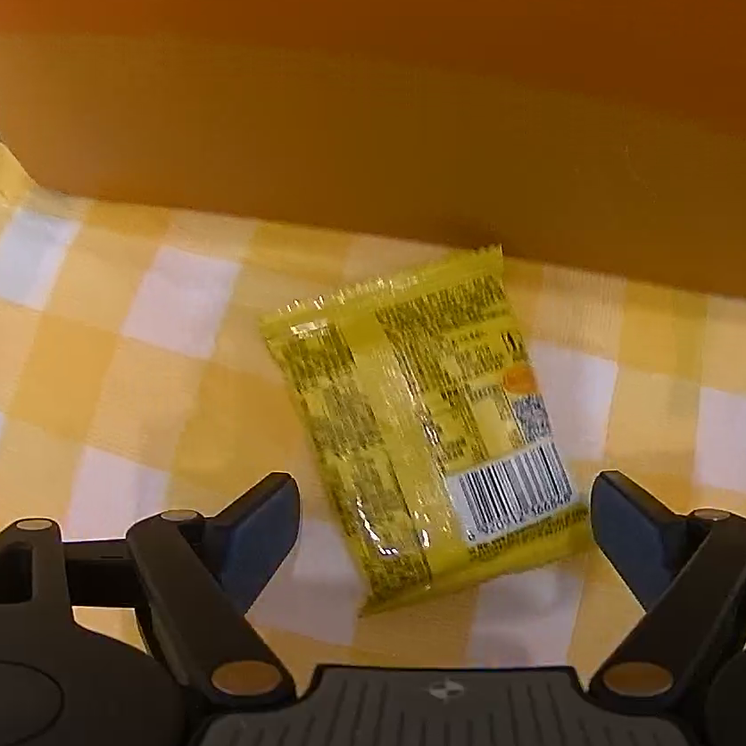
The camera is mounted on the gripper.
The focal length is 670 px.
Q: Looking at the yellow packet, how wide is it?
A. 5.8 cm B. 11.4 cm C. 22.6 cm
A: A
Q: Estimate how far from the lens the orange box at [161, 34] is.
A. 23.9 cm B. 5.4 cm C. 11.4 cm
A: C
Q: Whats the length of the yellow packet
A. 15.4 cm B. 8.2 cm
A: B
